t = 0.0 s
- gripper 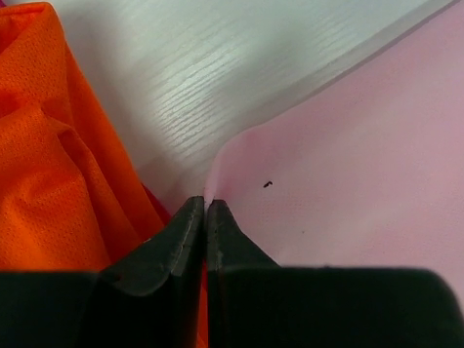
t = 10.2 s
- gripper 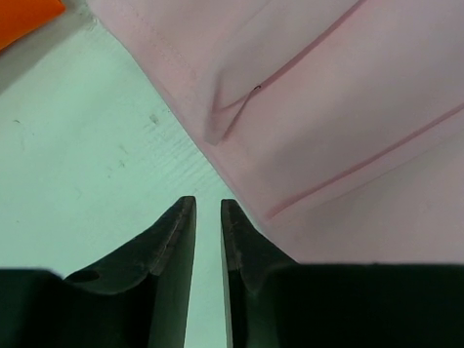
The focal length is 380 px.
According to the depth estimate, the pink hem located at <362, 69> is 8 inches from the camera.
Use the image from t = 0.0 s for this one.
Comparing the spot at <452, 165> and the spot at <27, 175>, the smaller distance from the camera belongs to the spot at <27, 175>.
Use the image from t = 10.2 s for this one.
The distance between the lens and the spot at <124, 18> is 9 inches.
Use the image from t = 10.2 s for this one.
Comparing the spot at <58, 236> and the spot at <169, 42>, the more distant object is the spot at <58, 236>.
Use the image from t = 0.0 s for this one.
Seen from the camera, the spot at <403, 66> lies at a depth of 6 inches.
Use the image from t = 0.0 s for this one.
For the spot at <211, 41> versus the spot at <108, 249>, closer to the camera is the spot at <108, 249>.
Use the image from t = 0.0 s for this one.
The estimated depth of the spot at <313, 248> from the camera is 7 inches.
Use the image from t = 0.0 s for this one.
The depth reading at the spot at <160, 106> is 7 inches.
